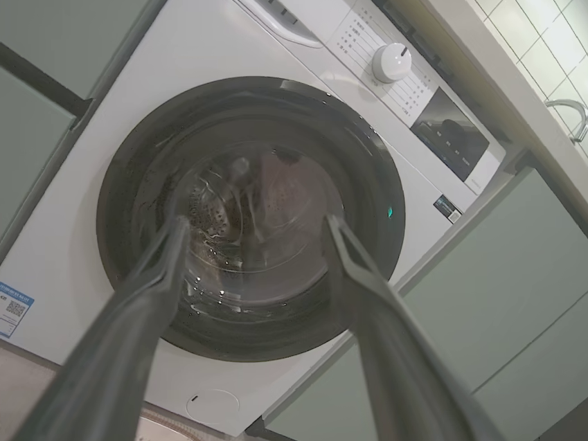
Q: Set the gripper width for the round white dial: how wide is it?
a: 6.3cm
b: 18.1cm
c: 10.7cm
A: a
